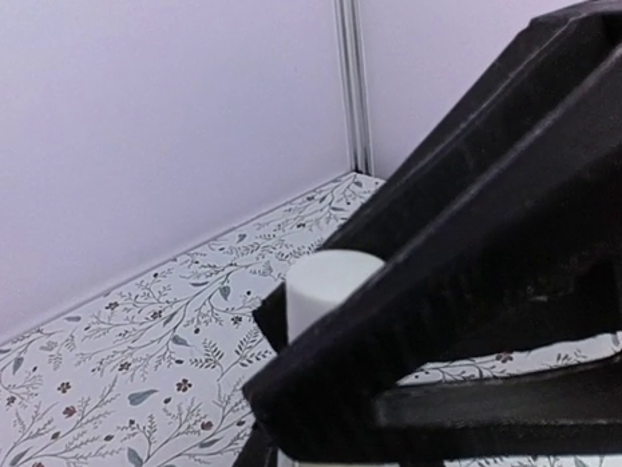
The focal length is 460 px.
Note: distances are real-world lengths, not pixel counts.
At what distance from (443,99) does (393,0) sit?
189 mm

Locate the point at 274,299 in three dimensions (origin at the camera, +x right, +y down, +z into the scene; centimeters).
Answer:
(-0.6, 1.1, 7.9)

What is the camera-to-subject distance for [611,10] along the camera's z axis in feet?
0.195

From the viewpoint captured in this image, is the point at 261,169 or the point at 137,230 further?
the point at 261,169

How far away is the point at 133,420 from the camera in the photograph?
38.9cm

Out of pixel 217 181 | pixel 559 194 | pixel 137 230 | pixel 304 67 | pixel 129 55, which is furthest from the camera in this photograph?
pixel 304 67

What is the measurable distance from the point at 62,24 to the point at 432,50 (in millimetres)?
548

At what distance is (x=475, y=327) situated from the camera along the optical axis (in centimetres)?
4.9

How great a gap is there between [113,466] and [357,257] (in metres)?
0.388

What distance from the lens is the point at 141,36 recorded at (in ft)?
1.788

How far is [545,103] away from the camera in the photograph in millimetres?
66

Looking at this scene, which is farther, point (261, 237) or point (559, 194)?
point (261, 237)

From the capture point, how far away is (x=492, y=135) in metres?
0.068

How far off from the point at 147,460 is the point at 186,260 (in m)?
0.334

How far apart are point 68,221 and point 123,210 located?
3.20 inches

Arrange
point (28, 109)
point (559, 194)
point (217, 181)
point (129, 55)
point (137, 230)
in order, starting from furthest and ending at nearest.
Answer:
point (217, 181)
point (137, 230)
point (129, 55)
point (28, 109)
point (559, 194)

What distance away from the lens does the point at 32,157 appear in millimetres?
497

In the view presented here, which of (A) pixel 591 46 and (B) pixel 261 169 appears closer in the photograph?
(A) pixel 591 46

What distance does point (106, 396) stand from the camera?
417 mm

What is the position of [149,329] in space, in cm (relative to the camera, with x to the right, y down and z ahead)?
(-19.0, 11.4, 50.8)

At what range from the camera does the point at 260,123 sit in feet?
2.355

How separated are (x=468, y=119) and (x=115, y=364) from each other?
0.488 metres

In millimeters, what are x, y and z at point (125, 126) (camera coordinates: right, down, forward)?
(-252, -141, 571)
